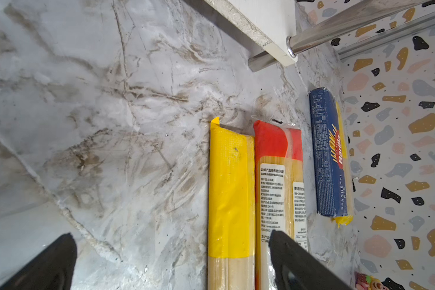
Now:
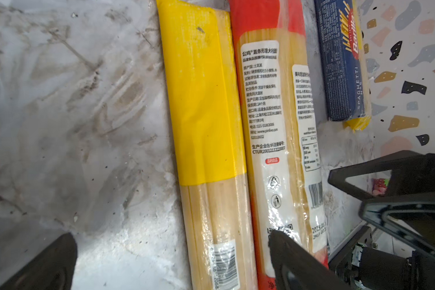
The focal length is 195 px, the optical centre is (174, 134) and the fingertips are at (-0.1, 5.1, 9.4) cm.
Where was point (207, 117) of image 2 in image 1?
[234, 209]
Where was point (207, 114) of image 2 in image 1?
[234, 207]
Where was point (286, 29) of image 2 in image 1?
[290, 158]
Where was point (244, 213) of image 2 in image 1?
[251, 287]
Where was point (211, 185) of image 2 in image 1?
[231, 261]
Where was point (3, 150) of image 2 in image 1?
[120, 217]
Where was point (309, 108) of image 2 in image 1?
[302, 213]
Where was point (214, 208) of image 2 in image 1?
[231, 279]
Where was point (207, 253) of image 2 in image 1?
out of view
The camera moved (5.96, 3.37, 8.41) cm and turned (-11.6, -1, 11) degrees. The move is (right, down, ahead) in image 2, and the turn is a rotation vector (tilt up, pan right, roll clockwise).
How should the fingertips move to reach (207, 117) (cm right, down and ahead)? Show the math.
Same point in image 1: (234, 209)
Lens distortion: small, but non-square pixels can throw off triangulation
Depth: about 16.2 cm
Right of the camera = (x - centre x) * depth / focal length = (207 - 174) * 16.2 / 195 = 2.7 cm
Down from the camera = (y - centre y) * depth / focal length = (117 - 134) * 16.2 / 195 = -1.4 cm
From the fingertips = (right, down, depth) - fingertips = (2.7, -1.4, 16.2) - (-0.1, 5.1, 9.4) = (2.8, -6.5, 6.8) cm
Between the fingers? no
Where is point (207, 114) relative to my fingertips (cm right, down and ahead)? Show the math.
Same point in image 1: (234, 207)
Lens distortion: small, but non-square pixels can throw off triangulation
Depth: about 16.2 cm
Right of the camera = (x - centre x) * depth / focal length = (207 - 174) * 16.2 / 195 = 2.7 cm
Down from the camera = (y - centre y) * depth / focal length = (114 - 134) * 16.2 / 195 = -1.7 cm
From the fingertips = (right, down, depth) - fingertips = (2.7, -1.7, 16.2) - (-0.1, 5.1, 9.4) = (2.8, -6.8, 6.8) cm
Between the fingers? no
